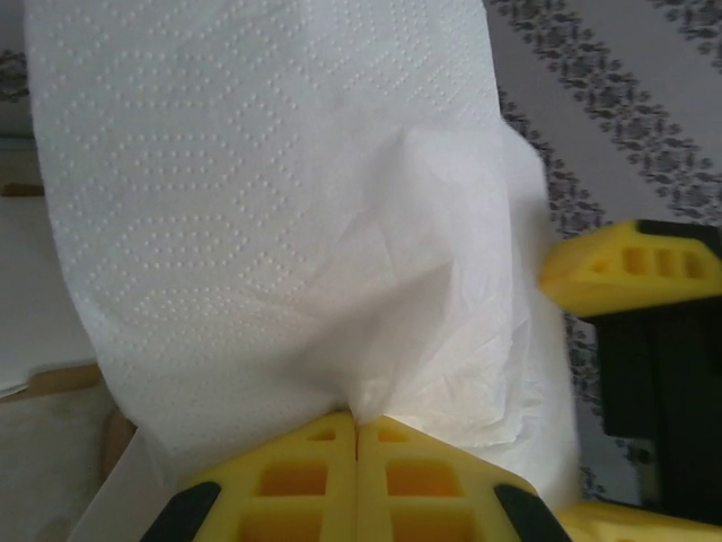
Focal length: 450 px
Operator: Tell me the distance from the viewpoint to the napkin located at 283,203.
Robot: 0.08 meters from the camera.
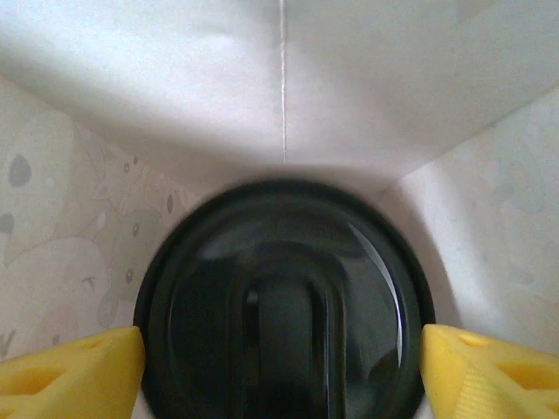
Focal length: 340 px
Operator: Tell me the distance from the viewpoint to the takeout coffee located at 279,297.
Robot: 0.10 meters from the camera.
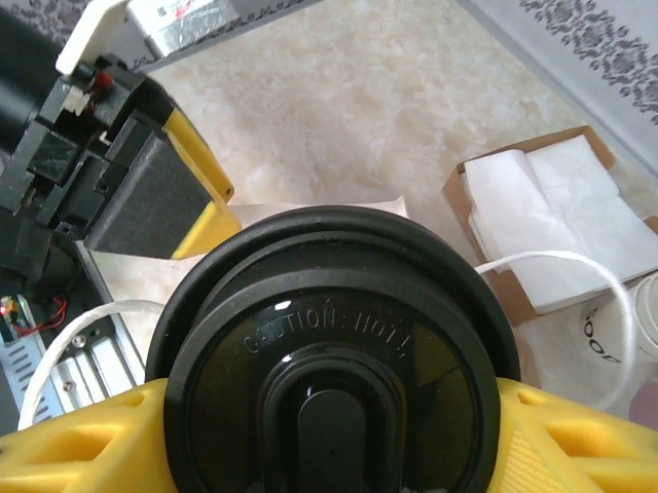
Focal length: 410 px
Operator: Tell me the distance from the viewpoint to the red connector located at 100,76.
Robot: 0.17 meters from the camera.
